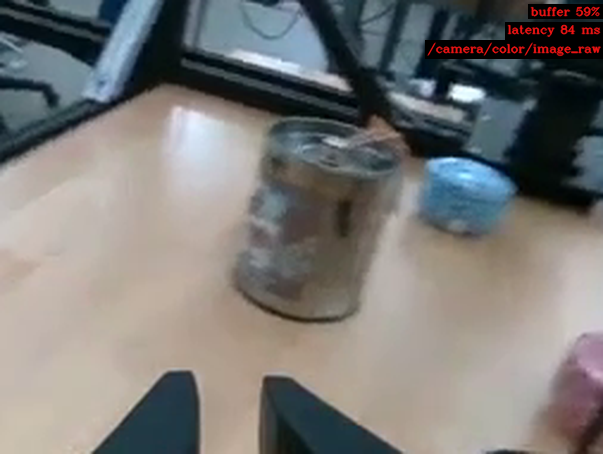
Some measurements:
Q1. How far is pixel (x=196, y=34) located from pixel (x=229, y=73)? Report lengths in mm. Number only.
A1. 50

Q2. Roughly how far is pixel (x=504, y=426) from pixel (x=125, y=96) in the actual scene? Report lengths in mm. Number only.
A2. 455

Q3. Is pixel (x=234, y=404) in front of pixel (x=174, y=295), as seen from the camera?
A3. yep

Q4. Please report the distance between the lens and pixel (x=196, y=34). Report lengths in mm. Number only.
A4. 776

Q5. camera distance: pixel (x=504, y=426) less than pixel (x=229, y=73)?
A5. yep

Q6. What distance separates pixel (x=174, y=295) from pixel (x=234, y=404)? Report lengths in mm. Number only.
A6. 93

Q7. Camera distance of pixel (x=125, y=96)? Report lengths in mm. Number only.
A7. 702

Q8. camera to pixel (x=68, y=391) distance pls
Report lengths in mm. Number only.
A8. 335

